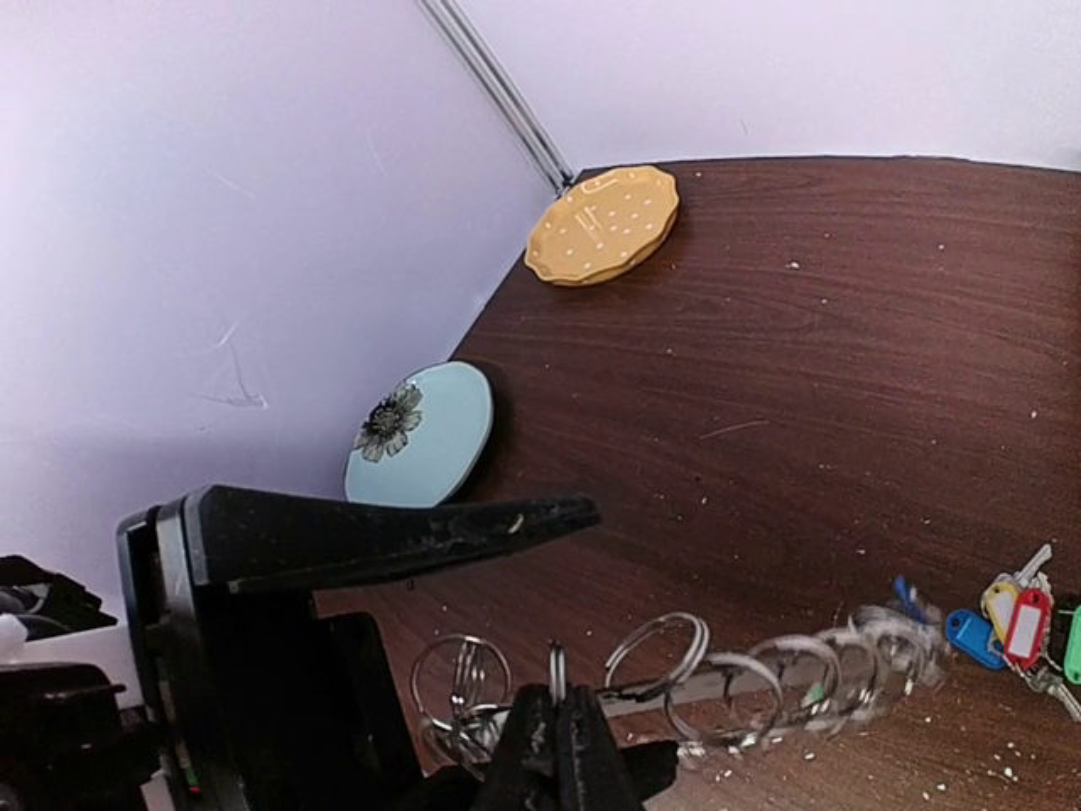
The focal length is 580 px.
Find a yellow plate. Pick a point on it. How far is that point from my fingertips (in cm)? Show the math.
Where the fingertips would meet: pixel (557, 709), depth ~ 9.2 cm
Yellow plate: pixel (617, 215), depth ~ 64.3 cm
Ahead = object depth - fingertip depth = 64.3 - 9.2 = 55.1 cm
Right of the fingertips ~ 7.9 cm
Down from the fingertips ~ -27.1 cm
Distance = sqrt(ahead**2 + right**2 + down**2) = sqrt(55.1**2 + 7.9**2 + (-27.1)**2) = 61.9 cm
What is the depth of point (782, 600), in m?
0.330
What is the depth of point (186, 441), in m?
0.525
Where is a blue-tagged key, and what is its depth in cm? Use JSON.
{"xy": [970, 632], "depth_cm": 25.1}
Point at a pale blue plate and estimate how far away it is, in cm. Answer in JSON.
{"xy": [418, 446], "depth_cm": 59.1}
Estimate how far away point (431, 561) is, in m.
0.099
